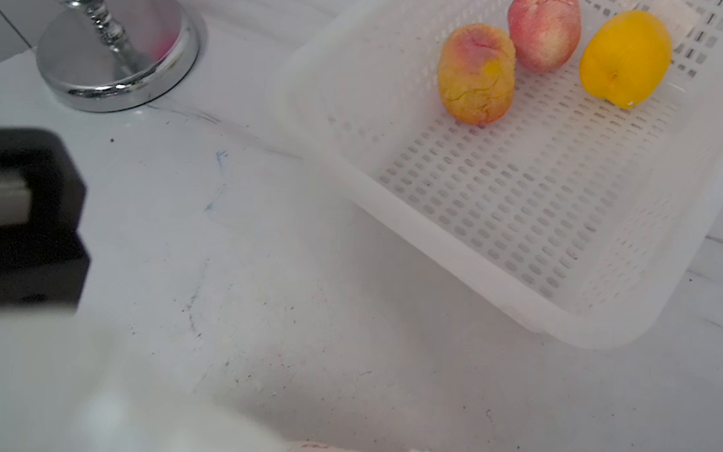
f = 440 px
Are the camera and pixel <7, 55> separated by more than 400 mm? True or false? true
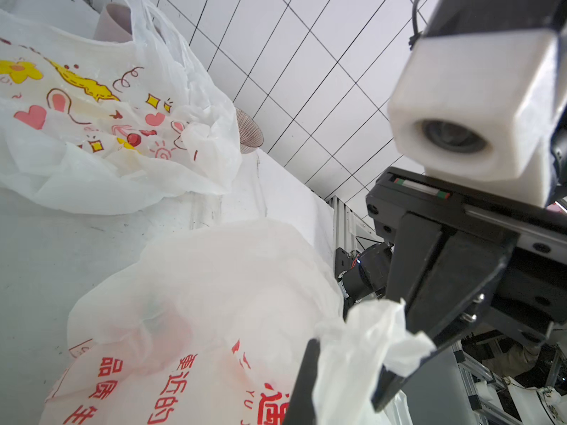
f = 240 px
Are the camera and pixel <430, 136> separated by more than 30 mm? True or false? true
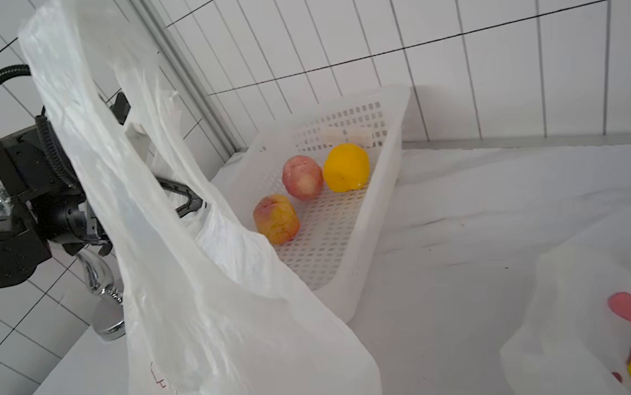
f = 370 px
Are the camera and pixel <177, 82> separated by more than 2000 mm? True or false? false
